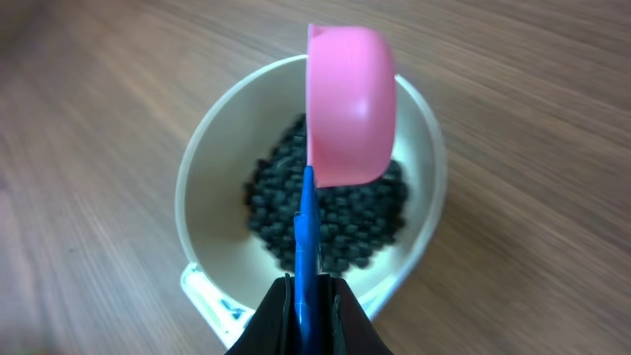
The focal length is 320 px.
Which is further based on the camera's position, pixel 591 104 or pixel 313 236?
pixel 591 104

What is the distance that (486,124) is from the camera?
0.864 ft

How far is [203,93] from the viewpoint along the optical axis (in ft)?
1.289

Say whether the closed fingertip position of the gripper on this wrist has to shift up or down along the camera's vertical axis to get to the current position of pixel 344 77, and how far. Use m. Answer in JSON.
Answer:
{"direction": "up", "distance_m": 0.072}

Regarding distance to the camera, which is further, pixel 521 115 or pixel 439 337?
pixel 521 115

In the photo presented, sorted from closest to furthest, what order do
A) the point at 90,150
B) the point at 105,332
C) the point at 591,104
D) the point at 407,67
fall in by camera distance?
1. the point at 591,104
2. the point at 407,67
3. the point at 105,332
4. the point at 90,150

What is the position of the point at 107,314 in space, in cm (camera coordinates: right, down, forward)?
(-21.5, 14.5, 33.3)

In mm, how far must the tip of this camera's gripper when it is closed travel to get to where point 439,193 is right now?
95

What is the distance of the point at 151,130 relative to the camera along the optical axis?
15.87 inches

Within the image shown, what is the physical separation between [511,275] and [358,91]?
0.191 m

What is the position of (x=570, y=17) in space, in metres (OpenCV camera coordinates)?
(0.219, -0.135, 0.269)

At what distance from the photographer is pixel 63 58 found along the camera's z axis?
21.27 inches

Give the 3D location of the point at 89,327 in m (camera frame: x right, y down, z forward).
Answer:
(-0.237, 0.161, 0.336)

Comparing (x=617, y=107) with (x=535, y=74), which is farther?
(x=535, y=74)

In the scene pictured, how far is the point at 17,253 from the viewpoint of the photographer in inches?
16.36

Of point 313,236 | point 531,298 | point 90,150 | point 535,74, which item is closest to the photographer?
point 313,236

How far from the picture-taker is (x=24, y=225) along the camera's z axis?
431 mm

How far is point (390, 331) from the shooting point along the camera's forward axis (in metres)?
0.238

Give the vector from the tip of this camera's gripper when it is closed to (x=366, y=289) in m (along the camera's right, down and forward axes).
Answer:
(0.029, 0.025, 0.074)

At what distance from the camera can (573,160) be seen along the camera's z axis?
0.767ft

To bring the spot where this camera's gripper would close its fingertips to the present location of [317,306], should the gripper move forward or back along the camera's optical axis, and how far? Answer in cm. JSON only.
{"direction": "back", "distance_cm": 1.8}

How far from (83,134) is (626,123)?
0.597 meters

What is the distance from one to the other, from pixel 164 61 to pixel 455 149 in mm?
394

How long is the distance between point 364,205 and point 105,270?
31.0cm

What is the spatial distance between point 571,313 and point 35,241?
568 millimetres

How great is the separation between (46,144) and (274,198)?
0.438m

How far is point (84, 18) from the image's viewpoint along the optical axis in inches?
22.15
